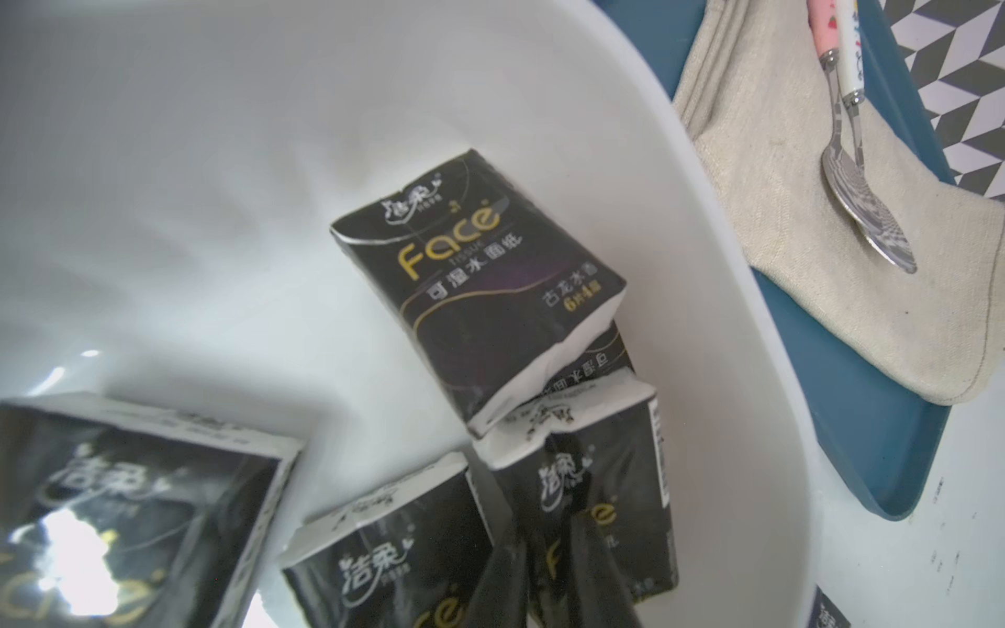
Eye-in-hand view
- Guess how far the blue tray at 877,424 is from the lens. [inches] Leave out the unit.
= 8.1
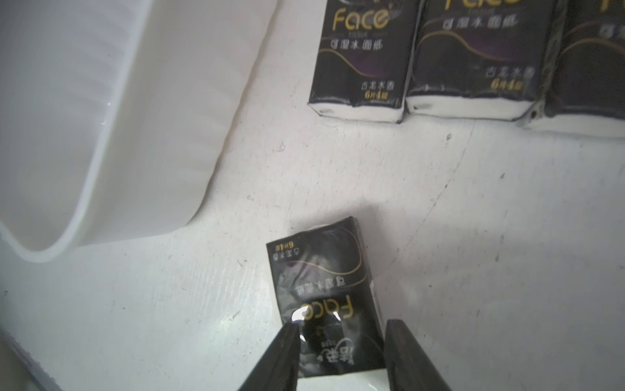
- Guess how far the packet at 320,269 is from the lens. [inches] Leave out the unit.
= 3.5
